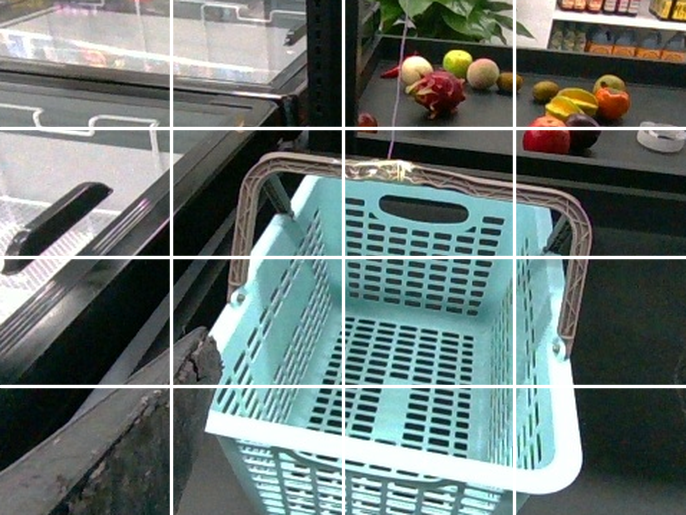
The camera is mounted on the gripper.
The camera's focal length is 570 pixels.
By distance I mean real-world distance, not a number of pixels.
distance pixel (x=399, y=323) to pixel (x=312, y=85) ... 43.7 centimeters.
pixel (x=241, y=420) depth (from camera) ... 40.4 centimeters.
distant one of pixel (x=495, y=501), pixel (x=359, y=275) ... Pixel (x=359, y=275).
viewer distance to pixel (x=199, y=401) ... 9.7 centimeters.
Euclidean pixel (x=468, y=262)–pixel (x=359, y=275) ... 14.5 centimeters.
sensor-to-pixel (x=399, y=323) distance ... 76.2 centimeters.
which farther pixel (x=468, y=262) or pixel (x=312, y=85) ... Pixel (x=312, y=85).
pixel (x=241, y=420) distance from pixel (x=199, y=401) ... 32.2 centimeters.
